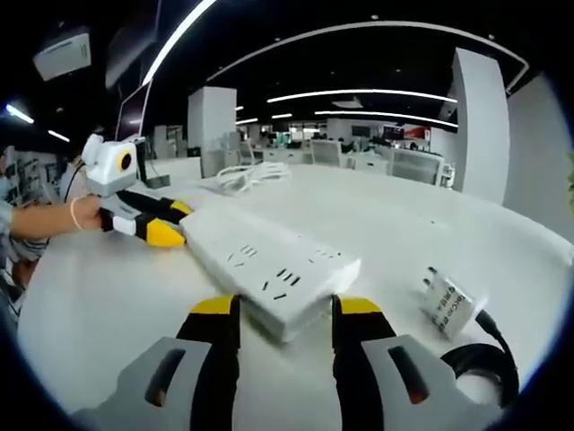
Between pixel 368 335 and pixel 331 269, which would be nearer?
pixel 368 335

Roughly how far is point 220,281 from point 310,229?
0.158m

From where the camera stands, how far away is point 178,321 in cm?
11.3

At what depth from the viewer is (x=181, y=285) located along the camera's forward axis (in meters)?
0.153

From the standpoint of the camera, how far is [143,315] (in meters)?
0.108

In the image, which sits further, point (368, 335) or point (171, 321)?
point (171, 321)

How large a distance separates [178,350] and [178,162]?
2.184m

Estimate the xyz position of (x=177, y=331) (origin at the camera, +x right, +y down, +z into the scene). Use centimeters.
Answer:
(-8.2, 8.9, 10.4)

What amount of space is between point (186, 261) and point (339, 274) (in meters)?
0.167

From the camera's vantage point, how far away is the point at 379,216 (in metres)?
0.319

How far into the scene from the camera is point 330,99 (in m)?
4.412

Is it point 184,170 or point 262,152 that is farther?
point 262,152

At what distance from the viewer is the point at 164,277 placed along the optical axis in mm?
160

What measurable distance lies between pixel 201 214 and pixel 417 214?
406mm

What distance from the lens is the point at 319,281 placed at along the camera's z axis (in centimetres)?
11.9

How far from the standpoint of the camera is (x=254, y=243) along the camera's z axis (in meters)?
0.166

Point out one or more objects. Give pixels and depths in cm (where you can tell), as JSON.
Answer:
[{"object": "black cable", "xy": [475, 364]}, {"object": "white charger", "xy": [446, 303]}, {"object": "power strip", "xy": [260, 259], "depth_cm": 14.5}]

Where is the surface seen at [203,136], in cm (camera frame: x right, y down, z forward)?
(-174.5, -161.5, 347.9)
